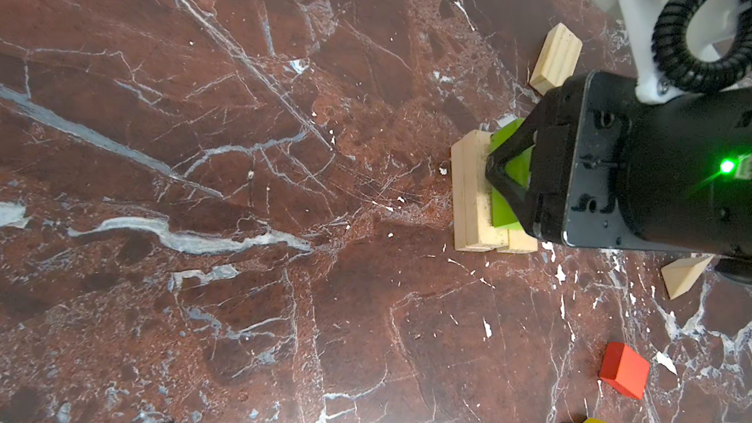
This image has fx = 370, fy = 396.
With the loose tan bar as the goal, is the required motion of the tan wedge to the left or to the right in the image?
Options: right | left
left
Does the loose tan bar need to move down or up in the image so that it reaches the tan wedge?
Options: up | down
down
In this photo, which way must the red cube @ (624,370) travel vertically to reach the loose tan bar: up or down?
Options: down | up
up
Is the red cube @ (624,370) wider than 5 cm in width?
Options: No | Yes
No
